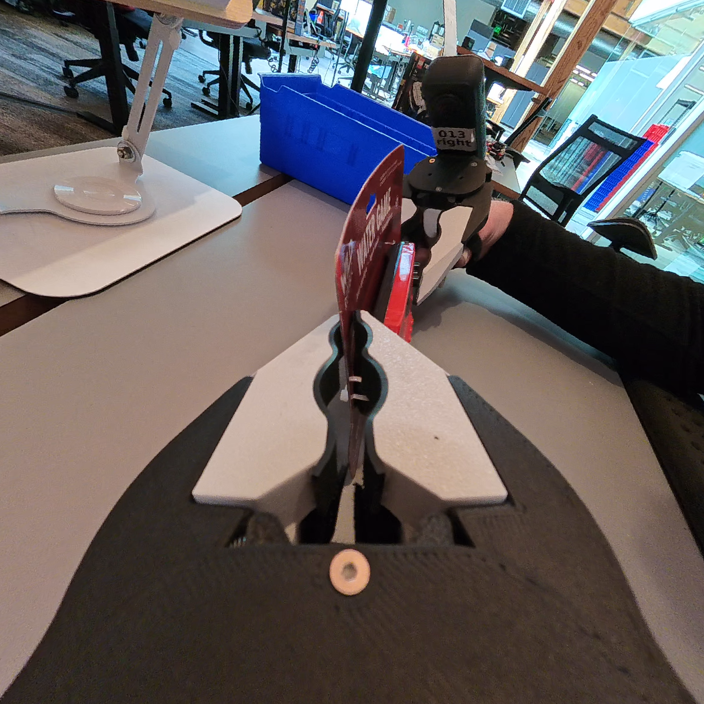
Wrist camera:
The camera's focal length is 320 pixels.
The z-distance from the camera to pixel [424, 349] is 31cm.
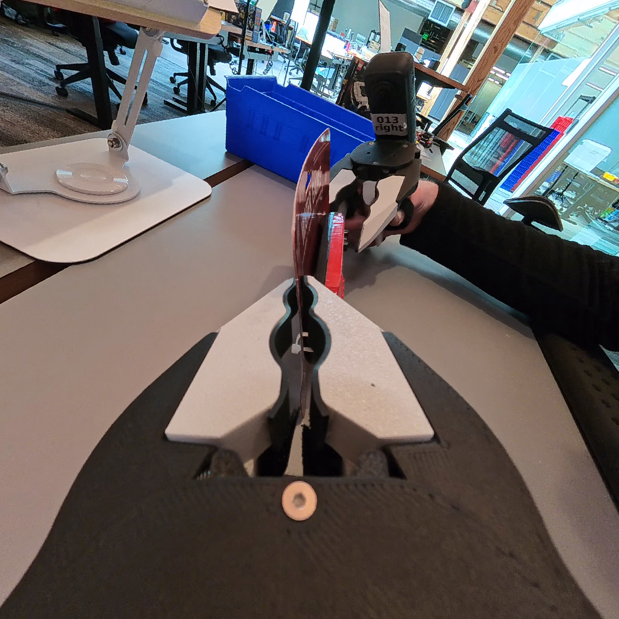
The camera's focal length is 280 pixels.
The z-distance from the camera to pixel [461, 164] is 227cm.
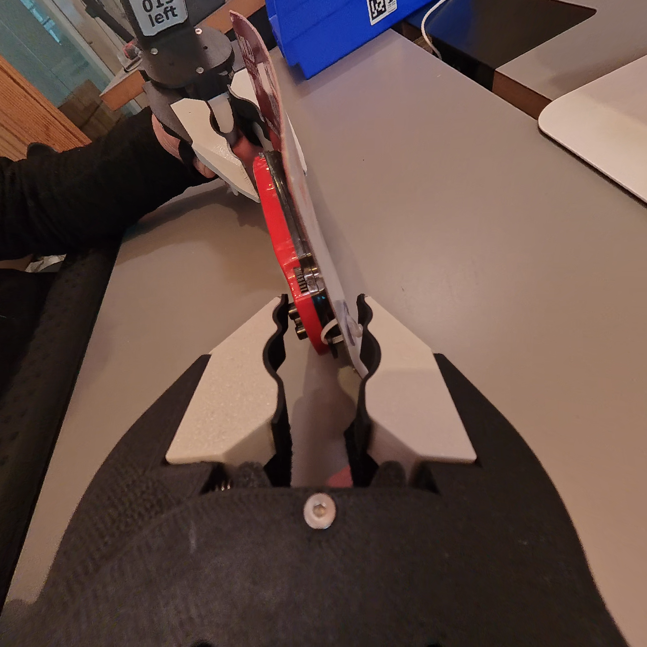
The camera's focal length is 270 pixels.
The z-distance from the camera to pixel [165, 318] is 29cm.
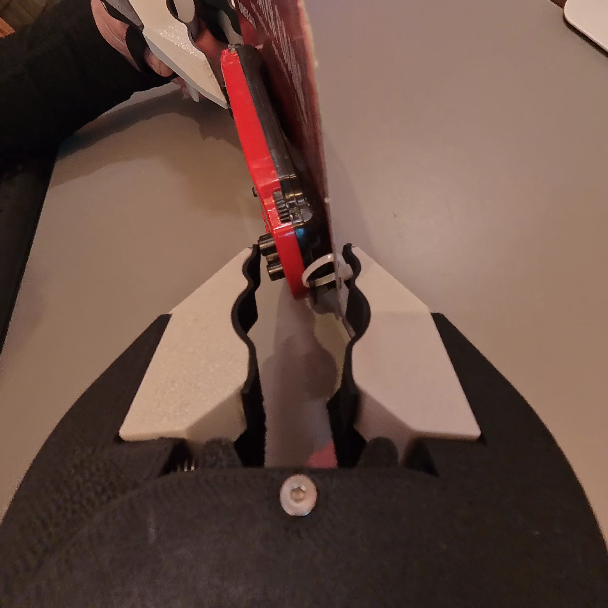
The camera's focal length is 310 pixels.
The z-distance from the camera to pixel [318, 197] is 12cm.
